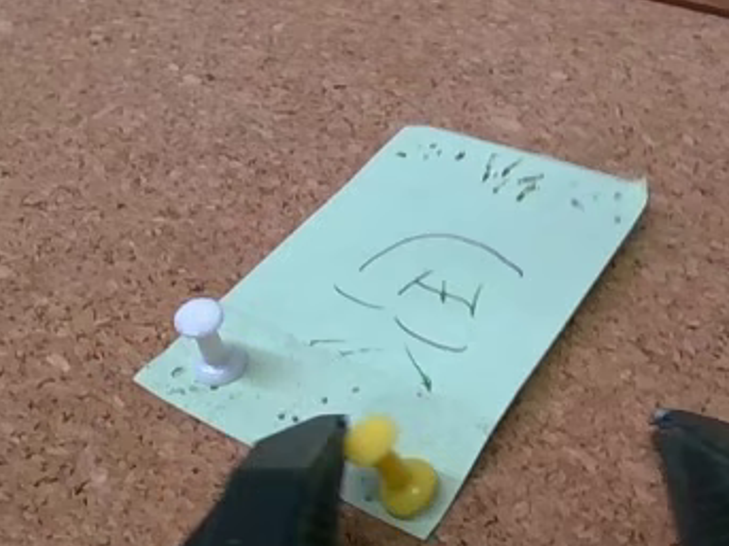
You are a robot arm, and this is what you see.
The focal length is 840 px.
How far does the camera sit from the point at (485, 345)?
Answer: 12.4 cm
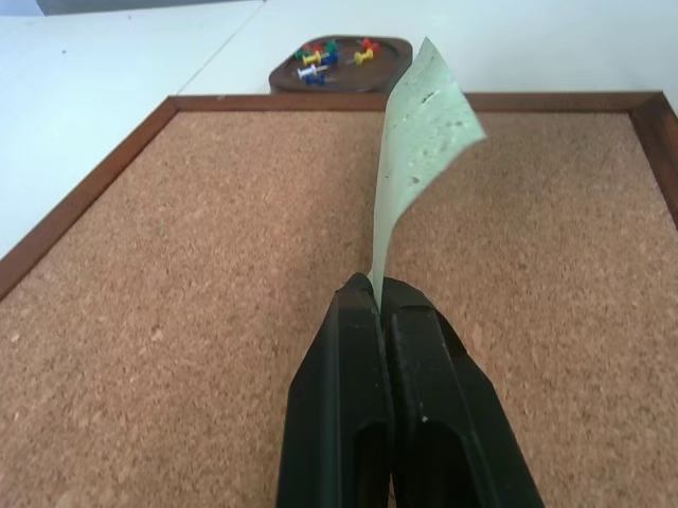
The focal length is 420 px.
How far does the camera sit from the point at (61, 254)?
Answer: 18.6 cm
